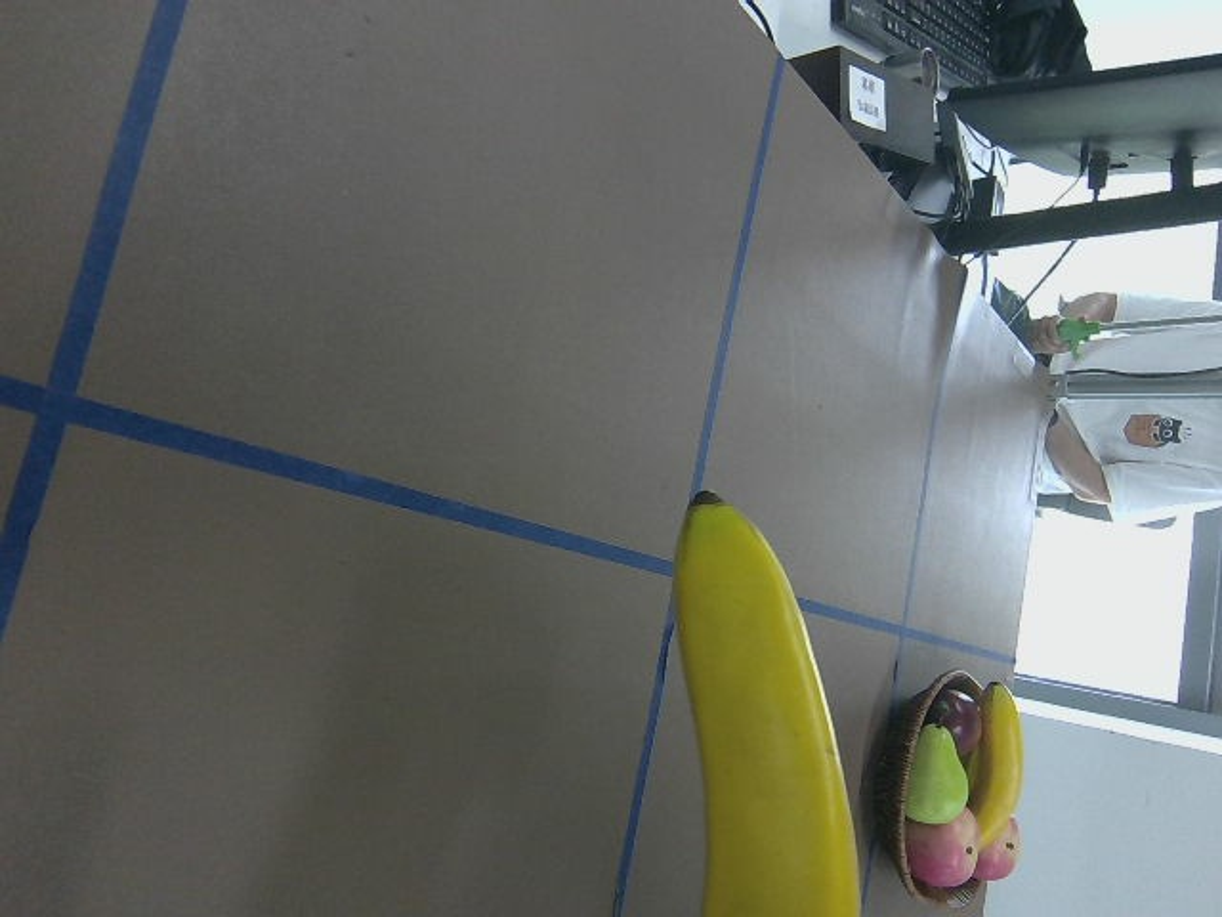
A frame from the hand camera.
If the gripper always grabs whichever remaining object is closest to the camera, would it grab the banana near (x=778, y=820) earlier than the green pear near (x=936, y=778)?
Answer:
Yes
If the gripper is at the image centre, which way, right or left, must it move in the image to get away from the green pear near (x=936, y=778)?
Answer:
Left
